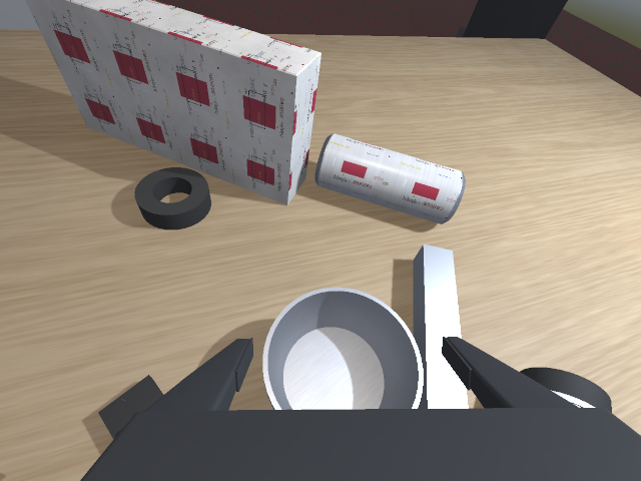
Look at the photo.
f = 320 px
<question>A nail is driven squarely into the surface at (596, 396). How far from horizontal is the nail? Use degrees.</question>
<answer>81°.</answer>
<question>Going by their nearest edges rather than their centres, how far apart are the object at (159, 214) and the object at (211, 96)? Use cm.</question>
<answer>1.8 cm.</answer>
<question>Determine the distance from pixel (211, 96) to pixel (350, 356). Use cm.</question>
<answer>22.2 cm.</answer>
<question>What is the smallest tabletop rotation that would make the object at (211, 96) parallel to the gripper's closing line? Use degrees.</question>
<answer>22°.</answer>
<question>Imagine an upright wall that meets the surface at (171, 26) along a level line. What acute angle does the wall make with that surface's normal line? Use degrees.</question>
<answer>0°.</answer>
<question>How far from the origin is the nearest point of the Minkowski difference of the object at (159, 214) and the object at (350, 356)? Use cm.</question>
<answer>12.7 cm.</answer>
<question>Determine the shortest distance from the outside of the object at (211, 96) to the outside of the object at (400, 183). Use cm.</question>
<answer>1.3 cm.</answer>
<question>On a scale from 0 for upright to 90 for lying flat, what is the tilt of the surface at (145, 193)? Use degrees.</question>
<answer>90°.</answer>
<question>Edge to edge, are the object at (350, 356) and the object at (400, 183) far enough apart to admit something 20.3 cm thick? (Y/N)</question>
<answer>N.</answer>
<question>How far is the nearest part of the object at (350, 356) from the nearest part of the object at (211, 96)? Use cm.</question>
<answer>11.5 cm.</answer>
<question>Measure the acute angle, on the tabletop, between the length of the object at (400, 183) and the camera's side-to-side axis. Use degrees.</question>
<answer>17°.</answer>
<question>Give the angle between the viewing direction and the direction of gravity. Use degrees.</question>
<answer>39°.</answer>
